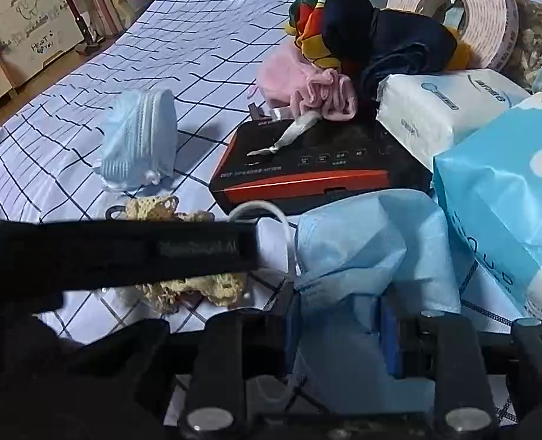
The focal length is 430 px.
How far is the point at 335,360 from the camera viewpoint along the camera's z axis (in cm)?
12.6

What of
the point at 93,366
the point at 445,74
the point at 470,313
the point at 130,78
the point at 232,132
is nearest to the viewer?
the point at 93,366

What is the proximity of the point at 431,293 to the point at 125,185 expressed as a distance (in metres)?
0.236

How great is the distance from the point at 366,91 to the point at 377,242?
4.09 inches

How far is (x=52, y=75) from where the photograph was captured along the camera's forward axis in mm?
2328

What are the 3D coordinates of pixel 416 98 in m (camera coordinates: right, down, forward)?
(0.062, -0.052, 0.178)

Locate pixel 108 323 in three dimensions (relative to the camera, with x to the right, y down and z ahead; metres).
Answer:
(-0.101, 0.063, 0.253)

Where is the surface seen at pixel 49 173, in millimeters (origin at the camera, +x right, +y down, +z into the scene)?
(-233, -43, 418)

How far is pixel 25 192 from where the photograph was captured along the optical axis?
422 mm

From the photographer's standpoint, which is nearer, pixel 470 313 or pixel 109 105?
pixel 470 313

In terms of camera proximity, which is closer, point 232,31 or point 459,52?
point 459,52

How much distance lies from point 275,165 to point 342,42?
0.072m

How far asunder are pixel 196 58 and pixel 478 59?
356 mm

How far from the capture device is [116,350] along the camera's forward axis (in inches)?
3.28

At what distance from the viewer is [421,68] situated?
0.619 feet

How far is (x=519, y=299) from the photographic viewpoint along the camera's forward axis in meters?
0.140

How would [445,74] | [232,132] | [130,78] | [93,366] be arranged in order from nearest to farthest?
1. [93,366]
2. [445,74]
3. [232,132]
4. [130,78]

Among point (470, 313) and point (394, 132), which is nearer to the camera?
point (470, 313)

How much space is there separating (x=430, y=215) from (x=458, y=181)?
0.017 metres

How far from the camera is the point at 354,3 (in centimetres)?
20.2

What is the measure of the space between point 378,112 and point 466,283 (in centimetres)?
9.2

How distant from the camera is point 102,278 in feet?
0.373

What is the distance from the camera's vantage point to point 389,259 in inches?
5.25
